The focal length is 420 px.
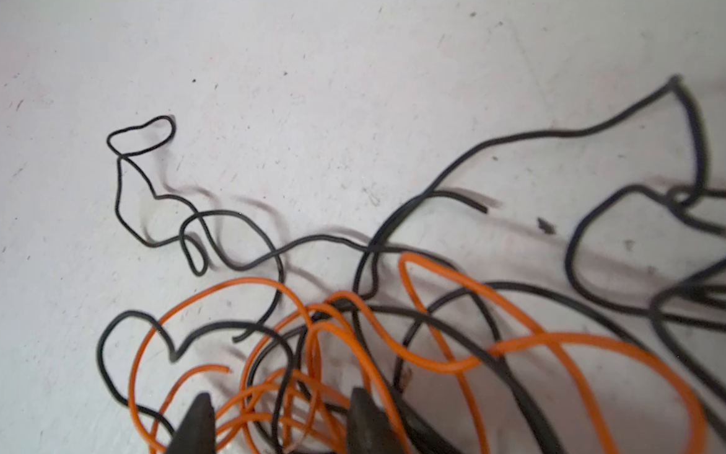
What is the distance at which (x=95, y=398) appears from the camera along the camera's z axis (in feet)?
0.480

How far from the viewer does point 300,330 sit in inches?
5.01

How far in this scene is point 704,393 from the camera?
10.2 centimetres

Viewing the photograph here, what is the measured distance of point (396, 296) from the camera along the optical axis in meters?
0.125

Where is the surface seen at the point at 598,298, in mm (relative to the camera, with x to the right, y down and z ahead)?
(52, 14, 111)

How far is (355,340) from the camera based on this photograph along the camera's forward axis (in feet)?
0.379

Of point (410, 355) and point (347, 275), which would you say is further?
point (347, 275)

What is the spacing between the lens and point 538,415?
0.106 m

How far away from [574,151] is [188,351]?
131 millimetres

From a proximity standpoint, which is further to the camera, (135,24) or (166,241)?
(135,24)

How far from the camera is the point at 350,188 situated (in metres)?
0.139

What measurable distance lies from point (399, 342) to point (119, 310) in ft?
0.365

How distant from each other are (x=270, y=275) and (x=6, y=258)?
0.163 metres

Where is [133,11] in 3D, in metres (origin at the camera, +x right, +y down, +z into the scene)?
(-0.138, -0.122, 0.218)

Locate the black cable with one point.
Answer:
(148,196)

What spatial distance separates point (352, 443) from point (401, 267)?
1.72 inches

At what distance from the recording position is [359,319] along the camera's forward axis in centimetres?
12.5

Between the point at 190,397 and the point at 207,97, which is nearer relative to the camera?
the point at 190,397
